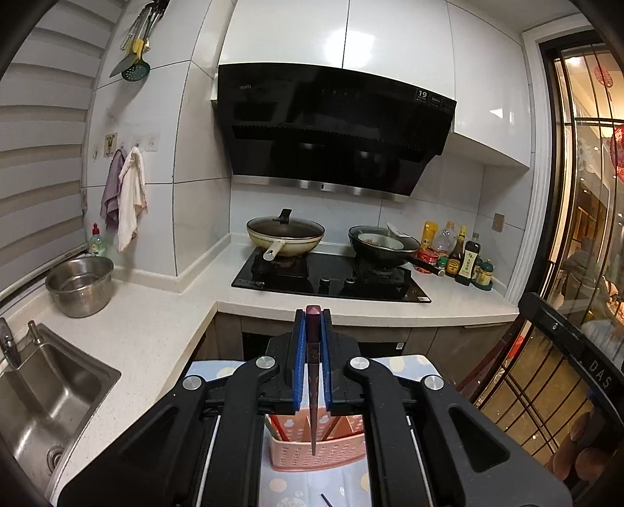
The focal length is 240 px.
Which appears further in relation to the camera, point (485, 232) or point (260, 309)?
point (485, 232)

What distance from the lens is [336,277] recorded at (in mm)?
984

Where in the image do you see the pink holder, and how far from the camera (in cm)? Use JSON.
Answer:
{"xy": [321, 452], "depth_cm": 27.1}

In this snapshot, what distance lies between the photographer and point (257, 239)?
0.884m

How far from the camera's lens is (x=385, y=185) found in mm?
1091

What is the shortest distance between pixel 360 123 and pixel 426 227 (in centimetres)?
72.1

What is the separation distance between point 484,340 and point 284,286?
91.4cm

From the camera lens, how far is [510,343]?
0.849m

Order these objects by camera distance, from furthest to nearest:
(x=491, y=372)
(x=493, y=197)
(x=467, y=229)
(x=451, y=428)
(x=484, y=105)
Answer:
1. (x=467, y=229)
2. (x=493, y=197)
3. (x=491, y=372)
4. (x=484, y=105)
5. (x=451, y=428)

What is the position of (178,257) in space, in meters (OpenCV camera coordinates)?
(-0.439, 0.016, 0.697)

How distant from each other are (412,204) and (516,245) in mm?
622

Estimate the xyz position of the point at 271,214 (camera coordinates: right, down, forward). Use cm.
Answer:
(-21.5, -20.0, 122.1)

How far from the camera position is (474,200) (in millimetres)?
1204

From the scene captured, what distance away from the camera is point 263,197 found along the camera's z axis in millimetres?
1193

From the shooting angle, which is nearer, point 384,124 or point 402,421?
point 402,421

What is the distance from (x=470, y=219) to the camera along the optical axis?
1238mm

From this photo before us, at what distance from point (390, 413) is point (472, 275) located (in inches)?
51.34

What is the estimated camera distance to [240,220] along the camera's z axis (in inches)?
48.42
